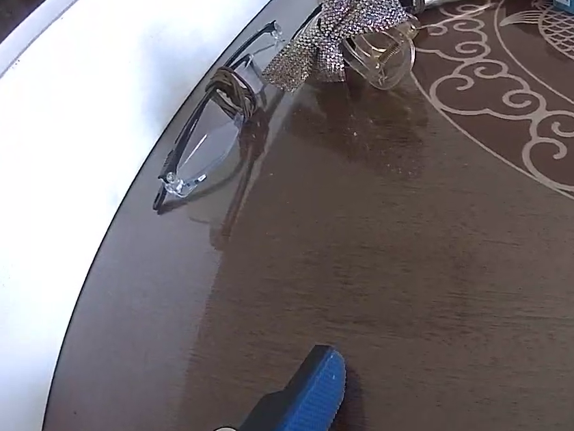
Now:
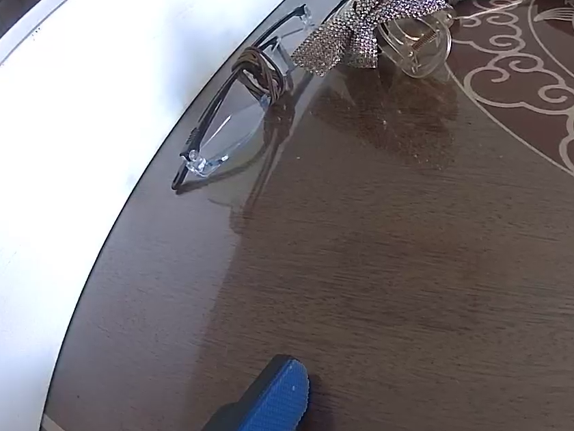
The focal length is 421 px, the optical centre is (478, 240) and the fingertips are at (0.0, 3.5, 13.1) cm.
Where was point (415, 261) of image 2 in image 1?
[385, 271]
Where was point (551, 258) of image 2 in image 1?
[514, 263]
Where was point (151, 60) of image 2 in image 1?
[128, 83]
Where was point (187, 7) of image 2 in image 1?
[162, 29]
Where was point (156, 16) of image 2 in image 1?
[133, 40]
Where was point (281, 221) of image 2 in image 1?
[258, 236]
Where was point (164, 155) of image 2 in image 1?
[145, 175]
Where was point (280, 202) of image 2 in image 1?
[257, 218]
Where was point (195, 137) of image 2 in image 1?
[172, 159]
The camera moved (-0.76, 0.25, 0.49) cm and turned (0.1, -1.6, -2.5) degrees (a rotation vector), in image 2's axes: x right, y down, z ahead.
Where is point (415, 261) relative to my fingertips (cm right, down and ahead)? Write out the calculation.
In image 1: (385, 271)
Lens distortion: small
With the camera's turn undone = (385, 271) rotated by (-0.1, 1.6, 2.5) degrees = (396, 268)
Disparity in x = 396 − 415 = -19 px
Pixels from centre = 396 − 478 = -82 px
Depth = (focal length × move right − pixels from centre × move ahead) ÷ disparity = (421 × (-0.76) − (-82) × 0.49) ÷ (-19) = (-319.96 − (-40.18)) ÷ (-19) = -279.78 ÷ (-19) = 14.7 cm
Right of the camera = (x − centre x) × depth ÷ focal length = (415 − 478) × 14.7 ÷ 421 = -2.2 cm
Down from the camera = (y − centre y) × depth ÷ focal length = (261 − 240) × 14.7 ÷ 421 = 0.7 cm
From the fingertips = (right, down, depth) − fingertips = (-2.2, 0.7, 14.7) − (0.0, 3.5, 13.1) = (-2.2, -2.8, 1.6) cm
Is that point where the fingertips would close? no
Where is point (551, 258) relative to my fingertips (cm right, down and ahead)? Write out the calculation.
In image 1: (514, 263)
Lens distortion: small
With the camera's turn undone = (514, 263) rotated by (-0.1, 1.6, 2.5) degrees = (525, 266)
Disparity in x = 525 − 551 = -26 px
Pixels from centre = 525 − 478 = 47 px
Depth = (focal length × move right − pixels from centre × move ahead) ÷ disparity = (421 × (-0.76) − 47 × 0.49) ÷ (-26) = (-319.96 − 23.03) ÷ (-26) = -342.99 ÷ (-26) = 13.2 cm
Right of the camera = (x − centre x) × depth ÷ focal length = (551 − 478) × 13.2 ÷ 421 = 2.3 cm
Down from the camera = (y − centre y) × depth ÷ focal length = (258 − 240) × 13.2 ÷ 421 = 0.6 cm
From the fingertips = (right, down, depth) − fingertips = (2.3, 0.6, 13.2) − (0.0, 3.5, 13.1) = (2.3, -2.9, 0.1) cm
Is that point where the fingertips would close? no
